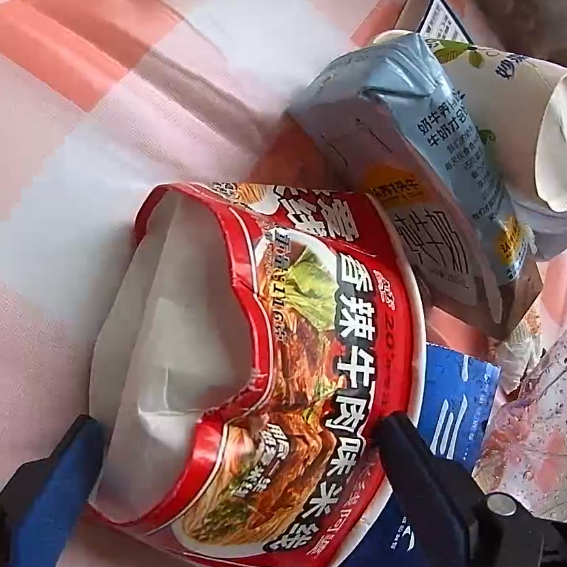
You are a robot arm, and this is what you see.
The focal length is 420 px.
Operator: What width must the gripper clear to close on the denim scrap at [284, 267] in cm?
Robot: I can't spot any denim scrap.
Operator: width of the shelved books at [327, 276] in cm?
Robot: I can't find the shelved books in this picture.
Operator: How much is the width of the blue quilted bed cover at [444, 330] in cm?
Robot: I can't tell, because I don't see any blue quilted bed cover.
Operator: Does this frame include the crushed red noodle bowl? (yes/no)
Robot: yes
